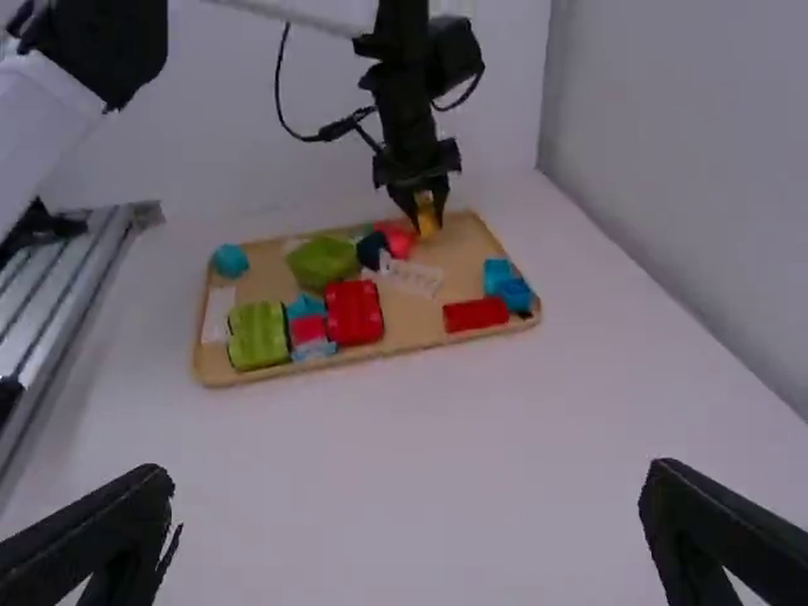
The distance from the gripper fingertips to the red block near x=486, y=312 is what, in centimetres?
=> roughly 43.9cm
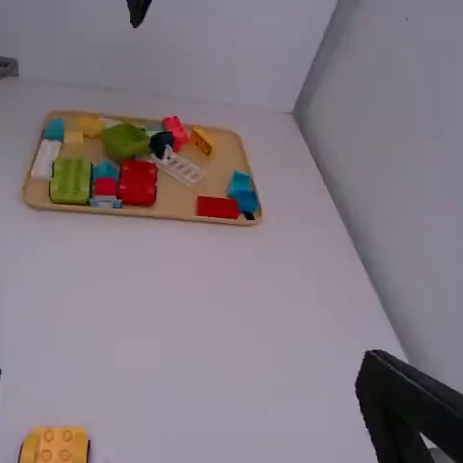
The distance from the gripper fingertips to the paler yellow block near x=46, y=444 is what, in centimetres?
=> roughly 30.4cm
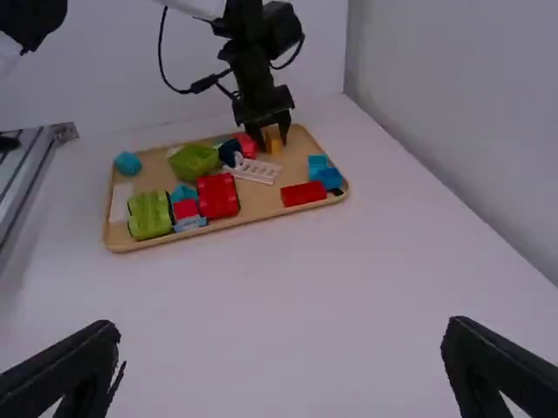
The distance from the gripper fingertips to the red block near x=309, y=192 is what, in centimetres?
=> roughly 43.5cm
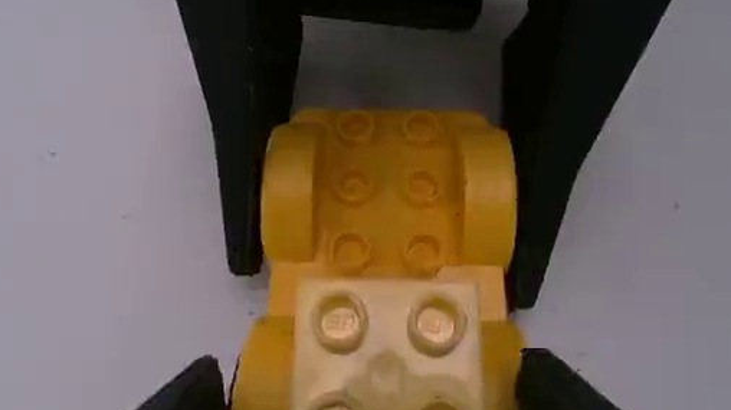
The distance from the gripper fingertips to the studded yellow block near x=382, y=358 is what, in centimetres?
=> roughly 0.7cm
